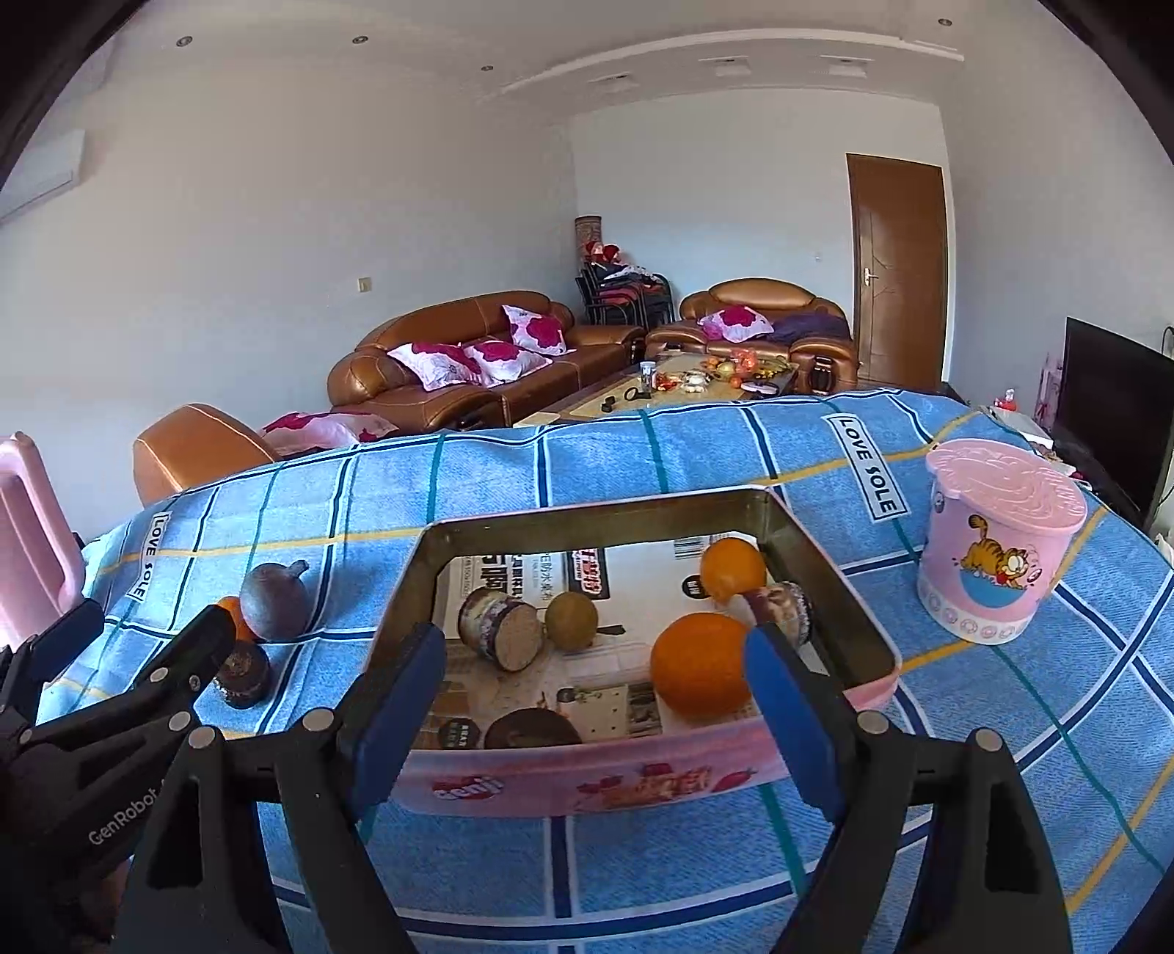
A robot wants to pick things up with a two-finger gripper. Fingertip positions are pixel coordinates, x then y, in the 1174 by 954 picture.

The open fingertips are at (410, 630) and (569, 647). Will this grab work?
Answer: No

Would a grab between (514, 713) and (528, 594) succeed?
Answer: Yes

